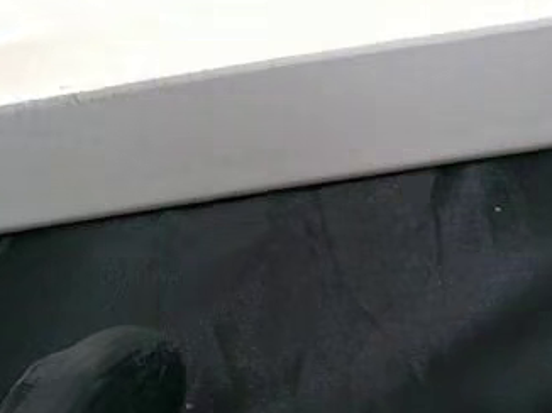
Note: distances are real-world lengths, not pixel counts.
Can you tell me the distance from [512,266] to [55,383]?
8.4 centimetres

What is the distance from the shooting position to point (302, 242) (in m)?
0.143

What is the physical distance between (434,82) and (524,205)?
0.102 feet

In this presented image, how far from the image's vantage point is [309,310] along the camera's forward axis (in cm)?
12.7

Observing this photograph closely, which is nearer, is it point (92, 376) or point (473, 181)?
point (92, 376)

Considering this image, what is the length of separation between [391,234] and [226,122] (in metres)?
0.041

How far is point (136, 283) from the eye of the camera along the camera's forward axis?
146 millimetres

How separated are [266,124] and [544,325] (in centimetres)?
6.8

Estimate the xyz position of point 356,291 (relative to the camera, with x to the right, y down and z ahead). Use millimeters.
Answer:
(15, 16, 128)

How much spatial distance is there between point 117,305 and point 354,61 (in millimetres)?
67

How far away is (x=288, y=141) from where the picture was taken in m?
0.146

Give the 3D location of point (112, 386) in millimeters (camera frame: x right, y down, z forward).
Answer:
(-19, 21, 79)

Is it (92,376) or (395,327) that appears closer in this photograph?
(92,376)

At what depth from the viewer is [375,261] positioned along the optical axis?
0.438 ft

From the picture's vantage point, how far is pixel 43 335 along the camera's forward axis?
0.139 metres

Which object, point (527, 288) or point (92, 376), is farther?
point (527, 288)

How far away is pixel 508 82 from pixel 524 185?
0.071ft

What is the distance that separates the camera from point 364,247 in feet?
0.450

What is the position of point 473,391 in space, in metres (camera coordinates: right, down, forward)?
(0.032, 0.030, 0.106)

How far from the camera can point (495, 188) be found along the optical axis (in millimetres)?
144

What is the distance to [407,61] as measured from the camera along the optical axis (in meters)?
0.128
